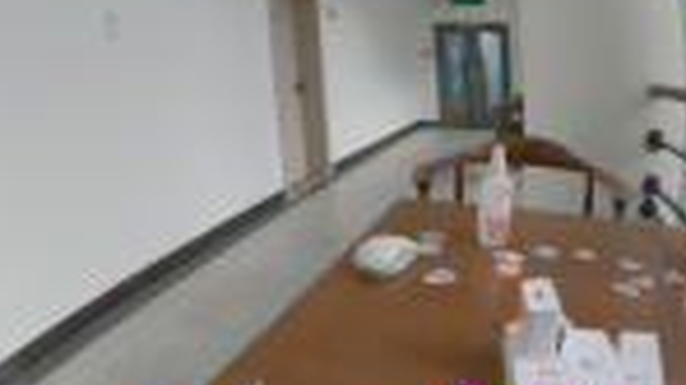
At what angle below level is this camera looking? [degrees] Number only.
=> 16
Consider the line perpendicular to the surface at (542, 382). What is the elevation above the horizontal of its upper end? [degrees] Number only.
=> 89
